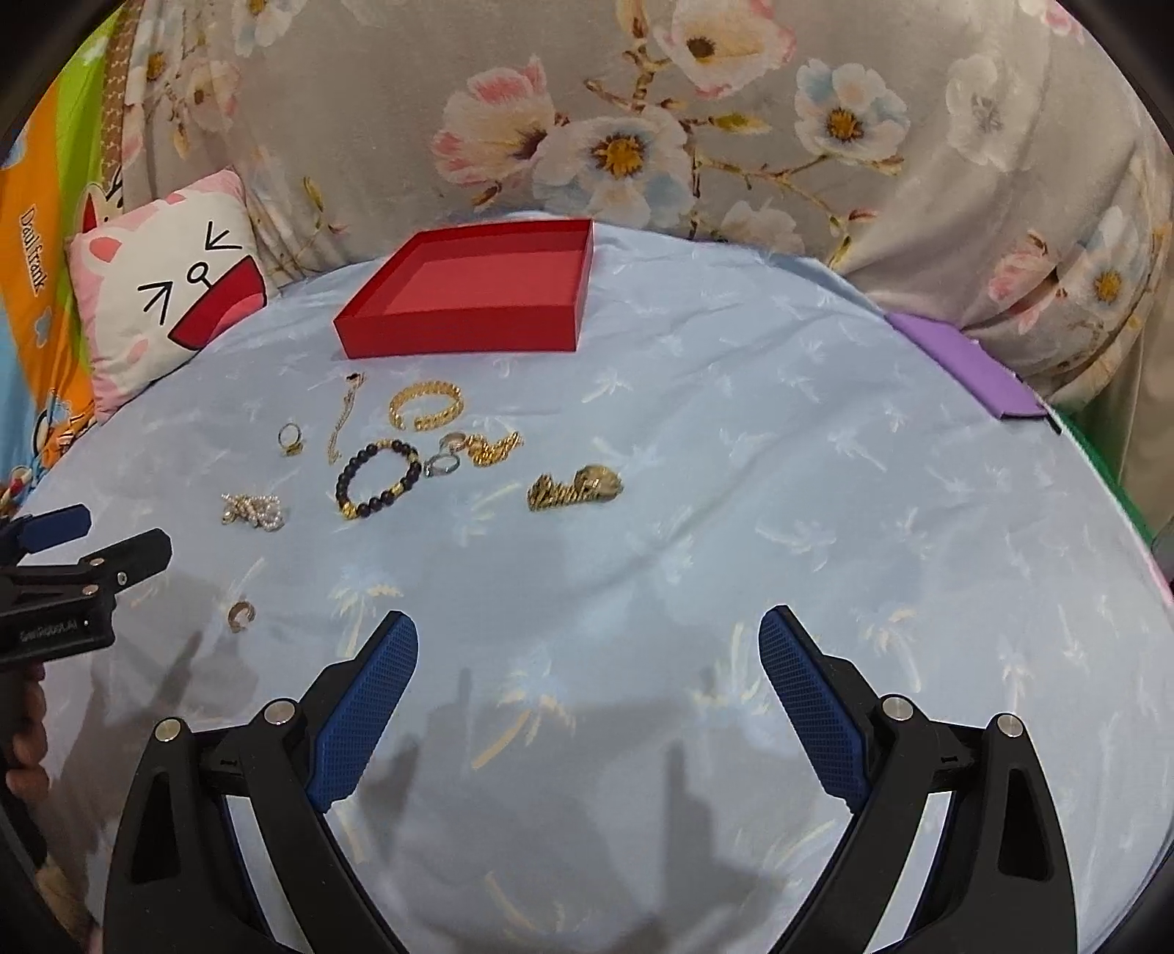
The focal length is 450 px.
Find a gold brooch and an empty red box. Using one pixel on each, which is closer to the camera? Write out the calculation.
Gold brooch: pixel (577, 487), depth ≈ 25.5 cm
Empty red box: pixel (469, 293), depth ≈ 47.5 cm
Depths: 25.5 < 47.5
Answer: gold brooch
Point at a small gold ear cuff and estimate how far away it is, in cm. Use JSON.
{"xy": [241, 615], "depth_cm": 18.7}
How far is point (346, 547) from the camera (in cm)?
22.6
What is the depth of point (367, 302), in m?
0.424
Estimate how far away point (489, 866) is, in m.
0.118
